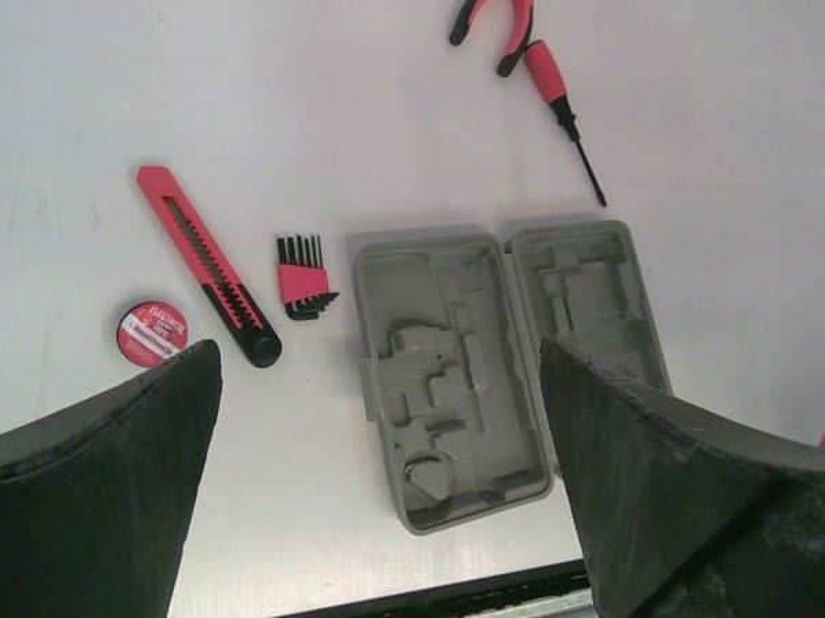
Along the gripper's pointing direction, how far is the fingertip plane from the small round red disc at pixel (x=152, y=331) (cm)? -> about 11.6 centimetres
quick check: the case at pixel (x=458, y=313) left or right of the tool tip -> right
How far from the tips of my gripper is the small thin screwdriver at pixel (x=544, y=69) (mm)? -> about 424 millimetres
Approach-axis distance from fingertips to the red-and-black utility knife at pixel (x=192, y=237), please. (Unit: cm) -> about 17.7 centimetres
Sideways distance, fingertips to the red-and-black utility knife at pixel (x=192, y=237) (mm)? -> 128 millimetres left
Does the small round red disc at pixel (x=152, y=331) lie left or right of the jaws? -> left
